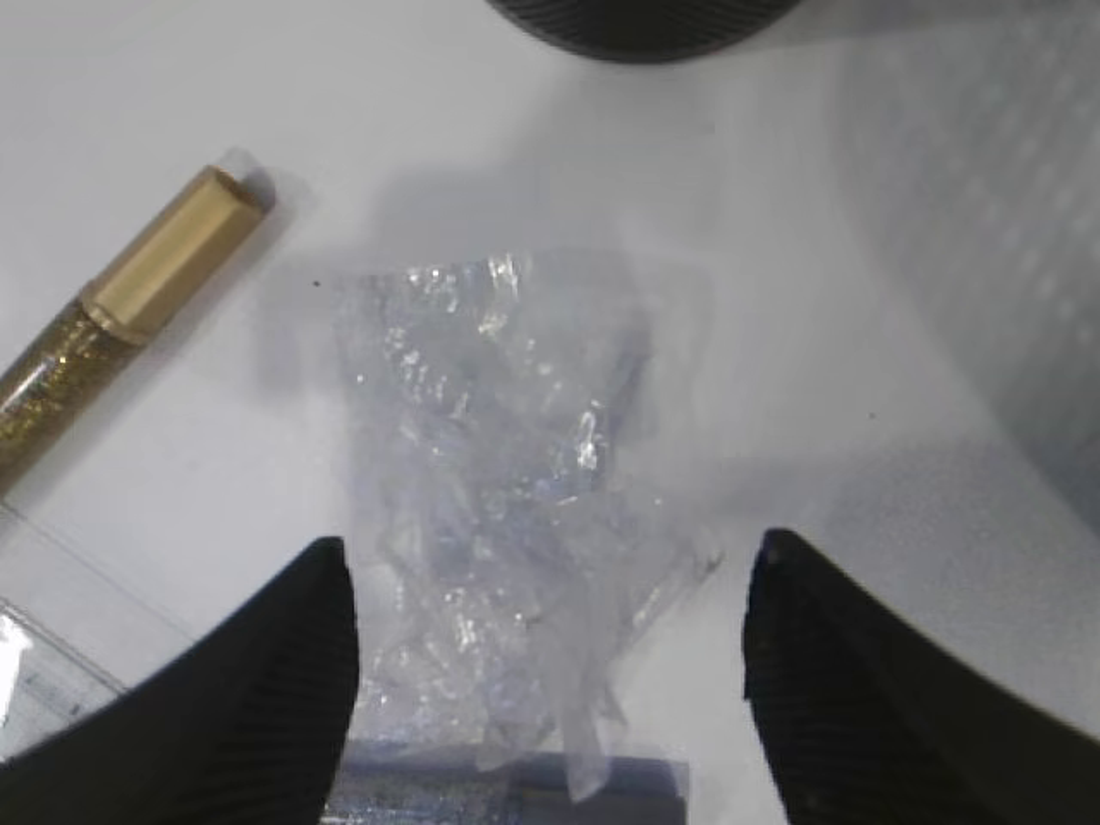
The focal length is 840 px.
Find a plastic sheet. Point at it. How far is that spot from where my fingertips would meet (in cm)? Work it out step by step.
Where the fingertips would meet: pixel (545, 556), depth ≈ 12.1 cm
Plastic sheet: pixel (518, 559), depth ≈ 15.9 cm
Forward = object depth - fingertip depth = 15.9 - 12.1 = 3.8 cm
Right of the fingertips ≈ -0.6 cm
Down from the fingertips ≈ 0.9 cm
Total distance = sqrt(forward^2 + right^2 + down^2) = sqrt(3.8^2 + (-0.6)^2 + 0.9^2) = 4.0 cm
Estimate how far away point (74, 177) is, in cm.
15.9
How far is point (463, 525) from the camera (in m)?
0.16
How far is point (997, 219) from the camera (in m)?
0.15
